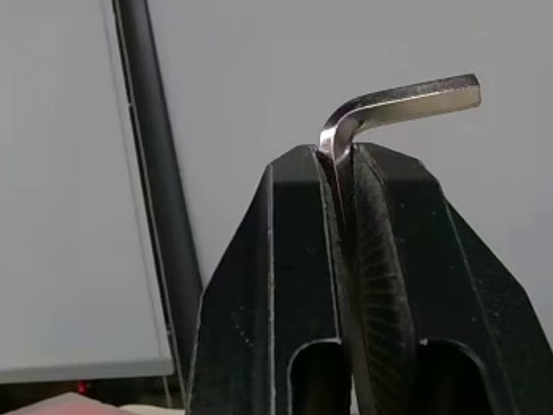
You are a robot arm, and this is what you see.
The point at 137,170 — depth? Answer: 88.2 centimetres
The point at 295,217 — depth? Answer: 7.3 centimetres
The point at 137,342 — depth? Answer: 92.5 centimetres
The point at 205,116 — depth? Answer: 83.3 centimetres
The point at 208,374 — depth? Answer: 6.1 centimetres
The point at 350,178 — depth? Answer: 8.9 centimetres
